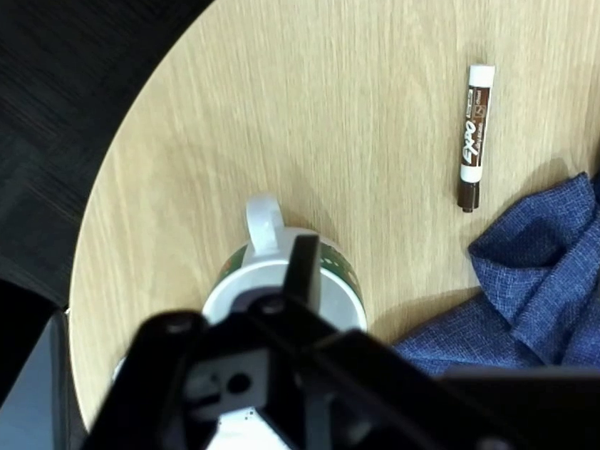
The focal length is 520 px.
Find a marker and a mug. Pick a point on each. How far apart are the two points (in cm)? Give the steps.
Marker: pixel (482, 73), depth ≈ 39.0 cm
Mug: pixel (251, 276), depth ≈ 35.6 cm
Difference across the image ≈ 22.0 cm
Depth difference = 39.0 − 35.6 = 3.4 cm
Distance = √(difference across the image² + depth difference²) = √(22.0² + 3.4²) = 22.3 cm
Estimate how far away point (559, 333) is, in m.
0.458
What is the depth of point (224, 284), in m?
0.354
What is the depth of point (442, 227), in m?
0.449
